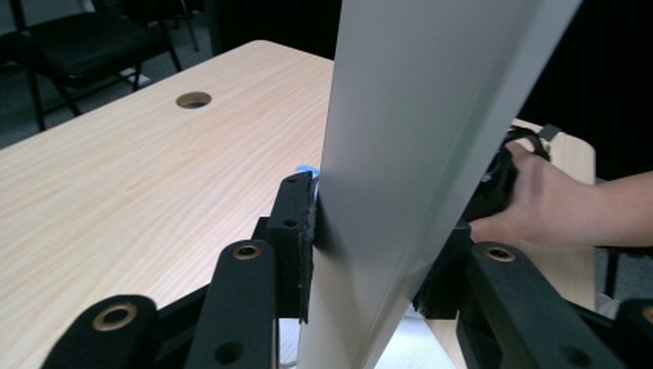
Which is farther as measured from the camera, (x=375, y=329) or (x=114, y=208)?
(x=114, y=208)

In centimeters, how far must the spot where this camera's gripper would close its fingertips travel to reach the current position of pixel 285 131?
34.3

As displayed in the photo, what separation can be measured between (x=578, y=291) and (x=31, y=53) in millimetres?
1333

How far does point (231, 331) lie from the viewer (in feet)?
0.169

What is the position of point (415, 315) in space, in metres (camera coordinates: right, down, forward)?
(0.071, 0.105, 0.262)

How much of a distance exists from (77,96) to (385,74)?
1.882m

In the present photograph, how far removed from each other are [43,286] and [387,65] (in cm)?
32.2

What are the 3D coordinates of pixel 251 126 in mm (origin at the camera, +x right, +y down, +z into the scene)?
(-97, -76, 444)

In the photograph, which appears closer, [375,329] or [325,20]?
[375,329]

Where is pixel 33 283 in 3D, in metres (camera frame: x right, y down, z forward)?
(-0.231, 0.079, 0.262)

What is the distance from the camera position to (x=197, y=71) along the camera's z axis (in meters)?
0.550

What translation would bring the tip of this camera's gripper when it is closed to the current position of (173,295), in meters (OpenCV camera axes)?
(-0.131, 0.082, 0.150)

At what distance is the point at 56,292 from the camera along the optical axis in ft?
0.846

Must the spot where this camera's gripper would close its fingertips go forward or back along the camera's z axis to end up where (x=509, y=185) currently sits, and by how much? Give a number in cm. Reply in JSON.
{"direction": "forward", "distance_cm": 10.5}

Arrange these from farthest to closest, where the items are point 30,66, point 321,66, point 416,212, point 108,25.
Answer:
point 108,25
point 30,66
point 321,66
point 416,212

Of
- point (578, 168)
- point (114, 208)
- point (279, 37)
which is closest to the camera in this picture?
point (114, 208)

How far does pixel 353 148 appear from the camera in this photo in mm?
82

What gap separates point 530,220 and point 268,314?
21.9 cm

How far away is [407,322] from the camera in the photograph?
0.259 m

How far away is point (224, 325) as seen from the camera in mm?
53

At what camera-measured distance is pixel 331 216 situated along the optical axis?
9.8 centimetres

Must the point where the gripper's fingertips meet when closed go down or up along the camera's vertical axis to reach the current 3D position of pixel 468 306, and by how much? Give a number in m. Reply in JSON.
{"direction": "down", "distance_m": 0.021}

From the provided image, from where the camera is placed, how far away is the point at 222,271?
65 millimetres

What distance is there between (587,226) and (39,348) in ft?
1.275

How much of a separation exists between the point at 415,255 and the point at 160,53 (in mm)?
1358

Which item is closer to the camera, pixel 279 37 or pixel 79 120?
pixel 79 120

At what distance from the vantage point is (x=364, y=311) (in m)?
0.088
